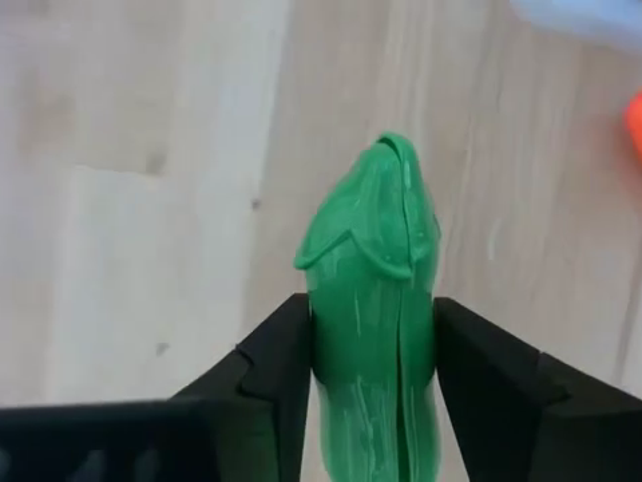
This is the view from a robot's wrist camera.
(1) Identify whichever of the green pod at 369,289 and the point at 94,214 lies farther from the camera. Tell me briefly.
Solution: Probably the point at 94,214.
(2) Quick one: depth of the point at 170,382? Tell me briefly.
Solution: Around 21.9 cm.
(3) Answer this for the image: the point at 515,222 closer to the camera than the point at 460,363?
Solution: No
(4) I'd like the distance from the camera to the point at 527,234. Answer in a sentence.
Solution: Its depth is about 20.5 cm.
